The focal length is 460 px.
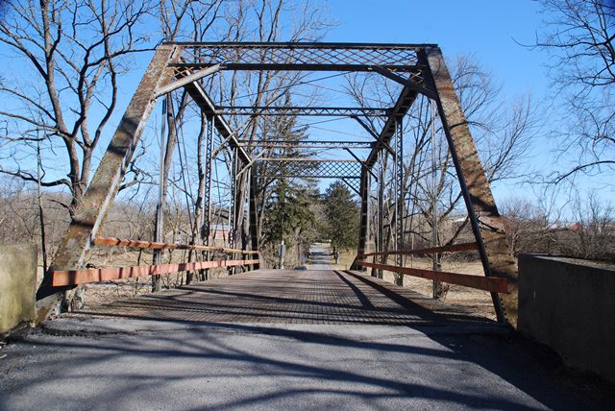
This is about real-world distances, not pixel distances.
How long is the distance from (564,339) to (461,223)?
15185 millimetres

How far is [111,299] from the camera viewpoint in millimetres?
12609

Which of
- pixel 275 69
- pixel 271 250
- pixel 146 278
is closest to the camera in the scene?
pixel 275 69

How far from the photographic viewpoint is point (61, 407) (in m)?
2.44

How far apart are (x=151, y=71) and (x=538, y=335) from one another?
596 cm

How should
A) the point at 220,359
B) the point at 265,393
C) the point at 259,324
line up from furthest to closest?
the point at 259,324
the point at 220,359
the point at 265,393

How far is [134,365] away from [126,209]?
9.64m

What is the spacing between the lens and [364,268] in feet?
67.1

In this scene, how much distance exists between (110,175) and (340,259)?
64.6 metres

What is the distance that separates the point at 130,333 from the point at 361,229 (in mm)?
16122

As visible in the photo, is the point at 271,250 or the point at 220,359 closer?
the point at 220,359

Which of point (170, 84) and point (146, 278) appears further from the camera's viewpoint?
point (146, 278)

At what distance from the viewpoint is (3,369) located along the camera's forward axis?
295 centimetres

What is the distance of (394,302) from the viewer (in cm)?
619

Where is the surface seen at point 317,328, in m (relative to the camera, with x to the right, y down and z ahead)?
(0.08, 1.01, 3.77)

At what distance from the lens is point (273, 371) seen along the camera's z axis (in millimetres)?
2980

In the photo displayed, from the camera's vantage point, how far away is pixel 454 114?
5719mm

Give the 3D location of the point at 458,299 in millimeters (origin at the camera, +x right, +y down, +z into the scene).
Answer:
(6018, 3726, 18359)

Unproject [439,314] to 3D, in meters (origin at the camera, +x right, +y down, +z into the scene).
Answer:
(1.37, 1.13, 4.79)

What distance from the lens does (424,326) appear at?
403cm

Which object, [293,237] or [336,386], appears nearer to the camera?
[336,386]

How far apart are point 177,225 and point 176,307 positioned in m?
7.37

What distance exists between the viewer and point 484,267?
180 inches
